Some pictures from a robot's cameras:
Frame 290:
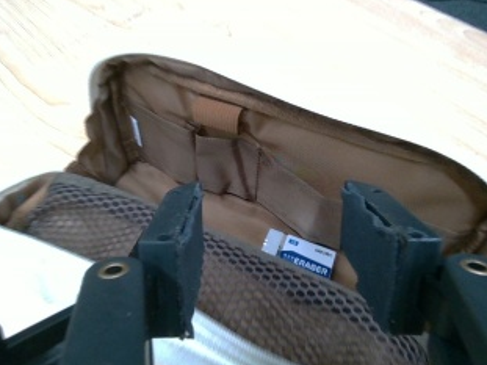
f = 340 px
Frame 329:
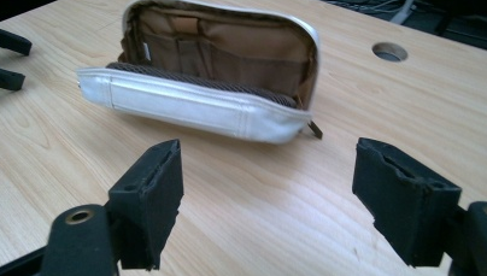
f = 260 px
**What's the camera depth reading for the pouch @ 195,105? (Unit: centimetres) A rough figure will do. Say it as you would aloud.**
Twenty-one centimetres

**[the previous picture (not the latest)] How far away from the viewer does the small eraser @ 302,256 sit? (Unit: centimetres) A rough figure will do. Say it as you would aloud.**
Twenty centimetres

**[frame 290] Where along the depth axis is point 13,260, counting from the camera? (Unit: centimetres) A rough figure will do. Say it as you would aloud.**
Twenty-one centimetres

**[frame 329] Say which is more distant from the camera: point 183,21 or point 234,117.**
Point 183,21

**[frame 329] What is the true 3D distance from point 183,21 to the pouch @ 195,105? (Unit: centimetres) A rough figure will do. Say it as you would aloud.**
Eleven centimetres

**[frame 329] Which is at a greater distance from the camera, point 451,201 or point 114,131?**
Point 114,131

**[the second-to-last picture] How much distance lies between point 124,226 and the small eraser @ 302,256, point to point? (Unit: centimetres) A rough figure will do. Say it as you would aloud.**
Ten centimetres

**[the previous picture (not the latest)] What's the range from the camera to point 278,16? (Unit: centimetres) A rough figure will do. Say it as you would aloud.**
Thirty-five centimetres

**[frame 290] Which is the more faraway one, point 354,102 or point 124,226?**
Point 354,102

